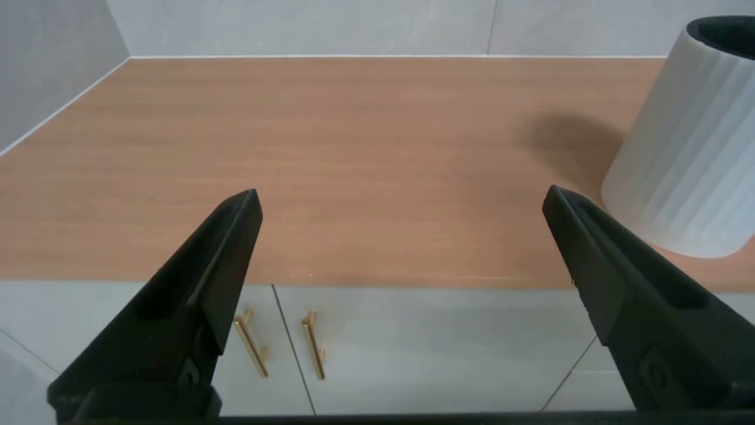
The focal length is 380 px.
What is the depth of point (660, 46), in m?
0.82
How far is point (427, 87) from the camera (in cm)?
73.3
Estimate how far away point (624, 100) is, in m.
0.70
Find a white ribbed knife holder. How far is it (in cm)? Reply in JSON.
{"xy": [677, 193], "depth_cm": 37.4}
